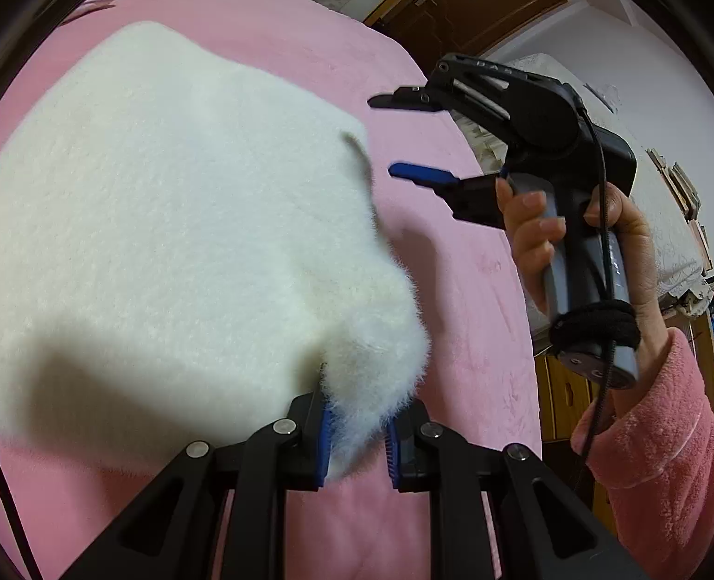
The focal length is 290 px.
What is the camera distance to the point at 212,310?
0.340 feet

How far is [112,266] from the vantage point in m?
0.077

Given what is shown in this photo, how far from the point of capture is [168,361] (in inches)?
3.43

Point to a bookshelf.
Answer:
(713, 321)

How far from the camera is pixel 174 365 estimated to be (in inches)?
3.48

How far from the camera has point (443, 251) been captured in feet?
1.008

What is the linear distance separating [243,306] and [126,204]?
69 mm

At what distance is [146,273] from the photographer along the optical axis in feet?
0.288

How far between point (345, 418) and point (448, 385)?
0.171 meters

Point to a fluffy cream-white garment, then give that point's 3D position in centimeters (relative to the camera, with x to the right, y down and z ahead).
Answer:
(171, 229), at (-7.7, -2.6, 9.9)

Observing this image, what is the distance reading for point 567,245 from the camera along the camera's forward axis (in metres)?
0.096

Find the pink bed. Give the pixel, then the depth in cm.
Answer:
(473, 313), 29.8 cm

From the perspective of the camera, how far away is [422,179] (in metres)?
0.210

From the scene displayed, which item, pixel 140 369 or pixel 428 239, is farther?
pixel 428 239

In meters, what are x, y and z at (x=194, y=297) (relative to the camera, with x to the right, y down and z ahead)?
(-0.064, 0.002, 0.100)

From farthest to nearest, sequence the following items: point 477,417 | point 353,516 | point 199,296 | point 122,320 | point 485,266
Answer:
point 485,266, point 477,417, point 353,516, point 199,296, point 122,320

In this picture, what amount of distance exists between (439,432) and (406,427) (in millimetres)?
11

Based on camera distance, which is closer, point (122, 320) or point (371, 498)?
point (122, 320)

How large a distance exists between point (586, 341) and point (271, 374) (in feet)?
0.430

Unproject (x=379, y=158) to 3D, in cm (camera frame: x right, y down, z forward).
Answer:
(2.6, -15.4, 31.0)
